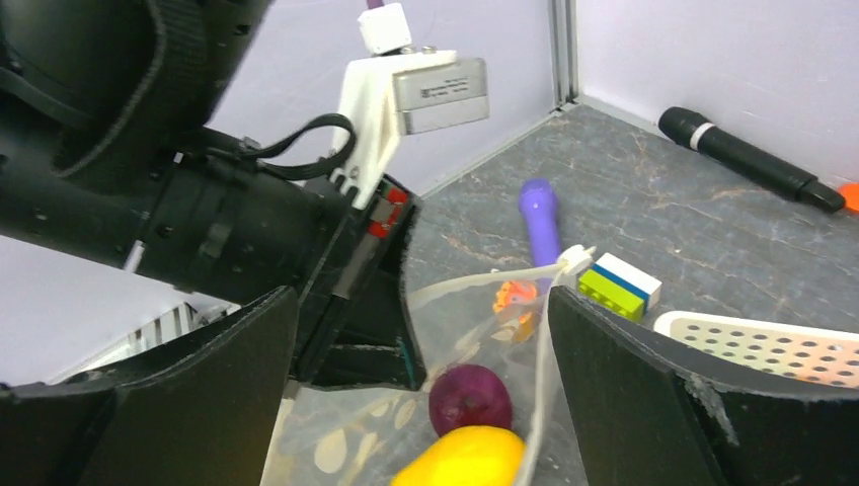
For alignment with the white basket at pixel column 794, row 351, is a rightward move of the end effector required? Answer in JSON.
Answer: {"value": true}
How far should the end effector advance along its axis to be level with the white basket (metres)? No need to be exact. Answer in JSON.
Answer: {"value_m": 0.06}
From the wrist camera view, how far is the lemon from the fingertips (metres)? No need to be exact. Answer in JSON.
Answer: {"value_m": 0.23}
